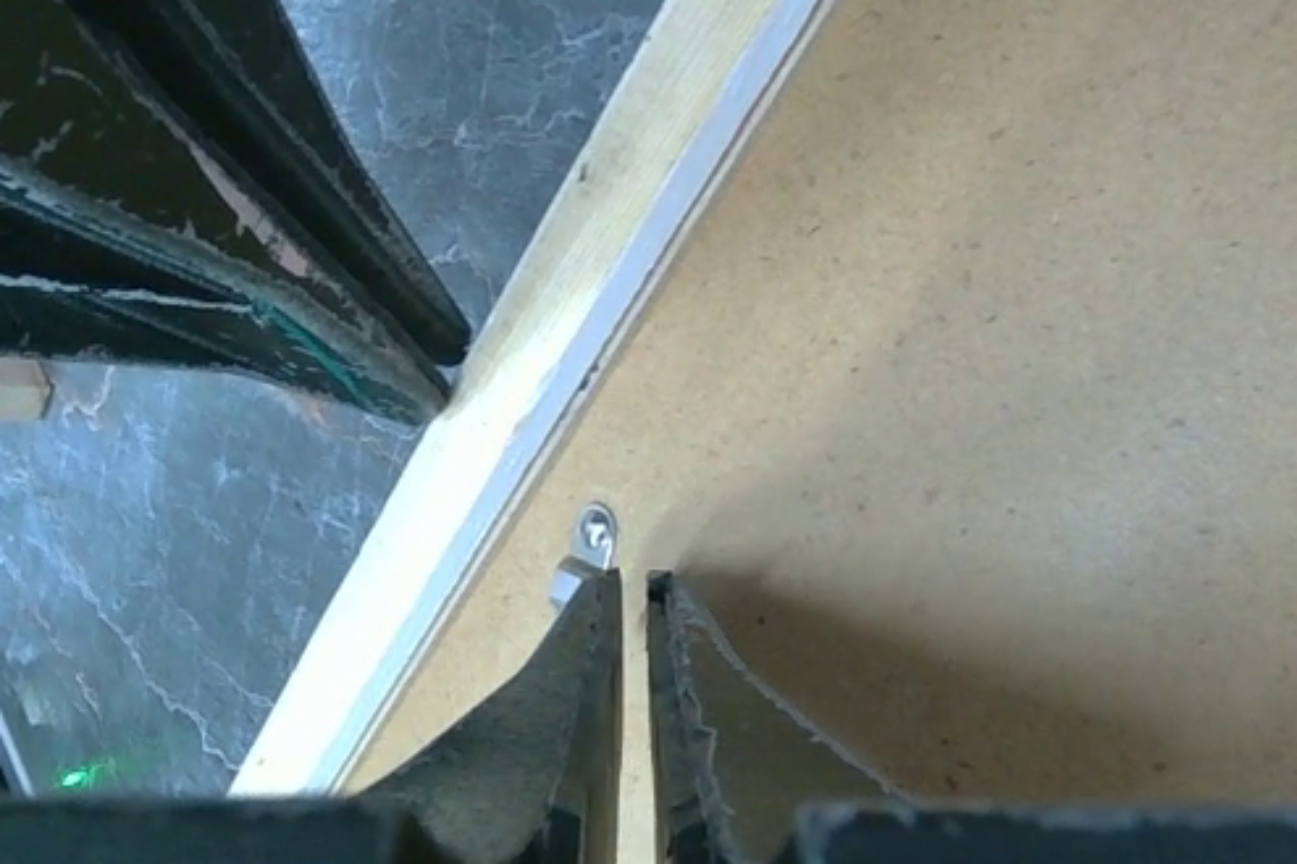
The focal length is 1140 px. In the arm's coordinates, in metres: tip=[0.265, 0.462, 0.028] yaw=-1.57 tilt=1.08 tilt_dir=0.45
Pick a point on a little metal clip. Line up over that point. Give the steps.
Little metal clip: at (594, 534)
Spot straight below the gripper: (668, 595)
Gap right in the picture: about -0.013 m
Gap up in the picture: about 0.008 m
Picture right, in the arm's axes = (cos(yaw), sin(yaw)) = (cos(-1.57), sin(-1.57)) = (0.001, -1.000)
Picture up, in the arm's axes = (-sin(yaw), cos(yaw)) = (1.000, 0.001)
Move = gap right * picture right + gap up * picture up = -0.013 * (0.001, -1.000) + 0.008 * (1.000, 0.001) = (0.008, 0.013) m
Goal = tip + move = (0.265, 0.462) + (0.008, 0.013) = (0.273, 0.475) m
Length of the move = sqrt(0.008^2 + 0.013^2) = 0.015 m
Lined up to begin with (within 0.02 m)? 0.015 < 0.02, so yes
